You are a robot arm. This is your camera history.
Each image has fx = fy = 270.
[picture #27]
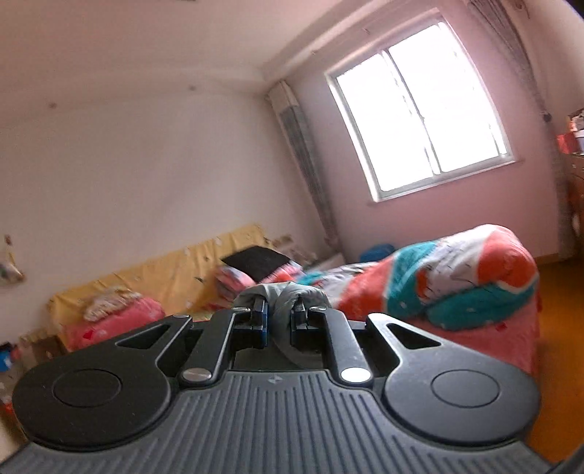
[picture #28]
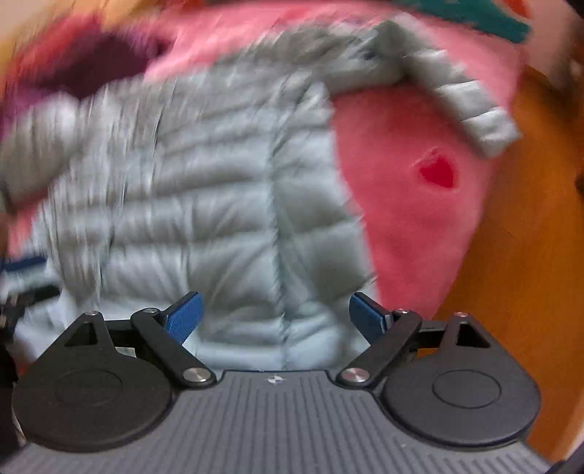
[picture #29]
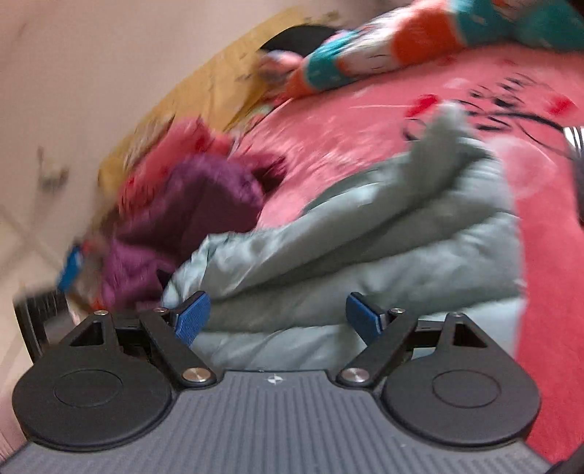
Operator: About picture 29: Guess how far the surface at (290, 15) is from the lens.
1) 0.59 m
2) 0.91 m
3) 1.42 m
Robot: 3
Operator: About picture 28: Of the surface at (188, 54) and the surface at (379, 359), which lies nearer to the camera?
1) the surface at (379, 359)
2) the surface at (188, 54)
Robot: 1
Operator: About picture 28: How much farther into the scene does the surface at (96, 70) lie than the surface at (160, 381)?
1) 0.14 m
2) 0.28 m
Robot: 2
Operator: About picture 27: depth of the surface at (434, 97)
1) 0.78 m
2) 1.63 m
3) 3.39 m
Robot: 2
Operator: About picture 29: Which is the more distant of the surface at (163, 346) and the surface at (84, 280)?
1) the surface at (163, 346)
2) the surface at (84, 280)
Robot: 2
